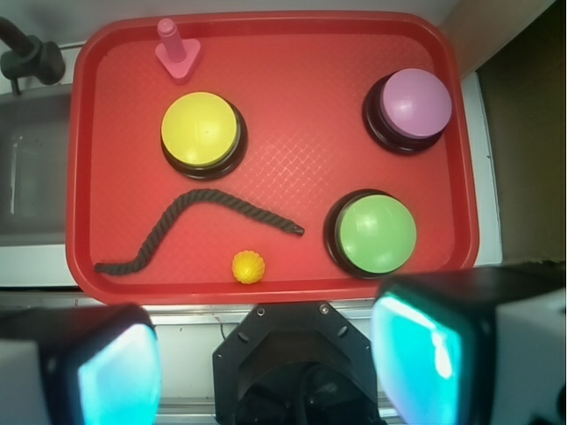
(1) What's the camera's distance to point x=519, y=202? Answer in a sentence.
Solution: The range from the camera to point x=519, y=202 is 27.4cm.
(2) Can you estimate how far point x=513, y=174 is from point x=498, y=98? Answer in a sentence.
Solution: From point x=498, y=98 to point x=513, y=174 it is 8.5cm.
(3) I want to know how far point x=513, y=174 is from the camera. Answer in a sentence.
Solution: The camera depth at point x=513, y=174 is 27.9cm.
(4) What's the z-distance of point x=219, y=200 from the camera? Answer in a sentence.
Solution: Point x=219, y=200 lies at roughly 29.2cm from the camera.
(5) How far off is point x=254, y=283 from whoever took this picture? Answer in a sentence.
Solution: Relative to the camera, point x=254, y=283 sits at a depth of 28.4cm.
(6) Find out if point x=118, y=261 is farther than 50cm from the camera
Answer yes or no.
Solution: no
